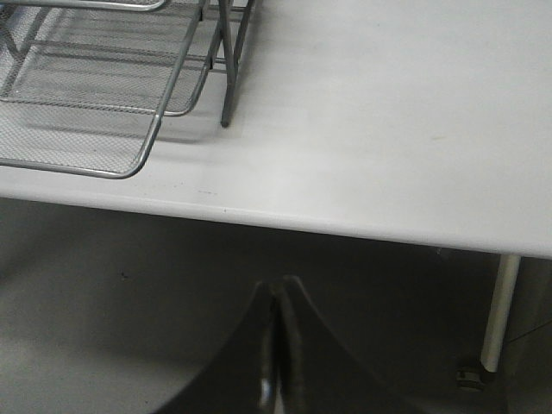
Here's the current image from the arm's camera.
What's the depth of pixel <53, 321> in this frame in meters? A rough figure will do. Answer: 1.18 m.
is the camera less than 1.4 m away from pixel <410, 47> Answer: Yes.
How far does pixel <53, 321> sit from pixel <242, 235> in meters? A rough figure will do. Answer: 0.57 m.
I'd like the distance from the camera to pixel <316, 241>. [meters] A rough figure will do. Answer: 1.14 m.
If you stretched a string from pixel <160, 134> straight to pixel <316, 241>, how long would it be in meters? A rough figure will do. Answer: 0.71 m.
